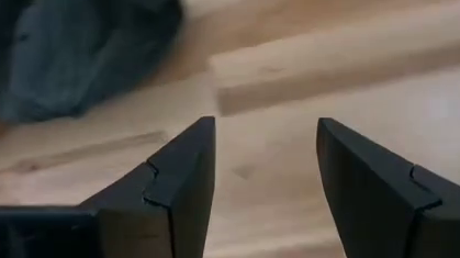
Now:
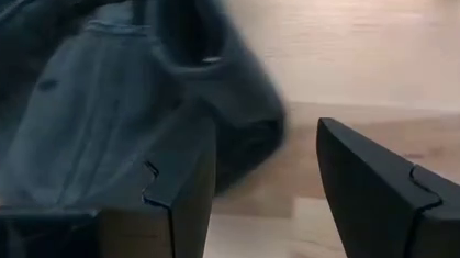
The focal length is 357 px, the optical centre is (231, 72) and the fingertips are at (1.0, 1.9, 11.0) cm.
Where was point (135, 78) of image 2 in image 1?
[87, 17]
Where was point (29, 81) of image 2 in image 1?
[5, 44]
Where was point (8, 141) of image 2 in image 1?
[5, 81]
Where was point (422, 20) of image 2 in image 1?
out of view
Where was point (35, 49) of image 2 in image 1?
[3, 22]
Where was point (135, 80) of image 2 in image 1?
[88, 18]
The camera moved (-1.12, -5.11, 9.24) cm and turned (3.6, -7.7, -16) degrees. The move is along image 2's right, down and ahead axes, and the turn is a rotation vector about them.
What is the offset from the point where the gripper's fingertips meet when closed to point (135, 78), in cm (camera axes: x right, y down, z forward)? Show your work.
Same point in image 1: (87, 17)
Lens distortion: small
With the camera's turn undone = (87, 17) rotated by (-3.6, 7.7, 16) degrees = (157, 12)
Shift in y = 12 - 78 = -66 px
Pixels from centre = 12 - 72 = -60 px
Depth = (focal length * move down - pixels from centre * move ahead) / shift = (357 * (-5.11) - (-60) * 9.24) / (-66) = (-1824.27 - (-554.4)) / (-66) = -1269.87 / (-66) = 19.2 cm
Right of the camera = (x - centre x) * depth / focal length = (135 - 231) * 19.2 / 357 = -5.2 cm
Down from the camera = (y - centre y) * depth / focal length = (78 - 72) * 19.2 / 357 = 0.3 cm
Offset = (right, down, depth) - fingertips = (-5.2, 0.3, 19.2) - (1.0, 1.9, 11.0) = (-6.2, -1.6, 8.2) cm
Between the fingers? no
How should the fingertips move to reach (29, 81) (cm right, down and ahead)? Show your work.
Same point in image 1: (5, 44)
Lens distortion: small
With the camera's turn undone = (5, 44) rotated by (-3.6, 7.7, 16) degrees = (80, 17)
Shift in y = 17 - 81 = -64 px
Pixels from centre = 17 - 72 = -55 px
Depth = (focal length * move down - pixels from centre * move ahead) / shift = (357 * (-5.11) - (-55) * 9.24) / (-64) = (-1824.27 - (-508.2)) / (-64) = -1316.07 / (-64) = 20.6 cm
Right of the camera ~ -11.9 cm
Down from the camera ~ 0.6 cm
Offset = (right, down, depth) - fingertips = (-11.9, 0.6, 20.6) - (1.0, 1.9, 11.0) = (-12.9, -1.3, 9.6) cm
Between the fingers? no
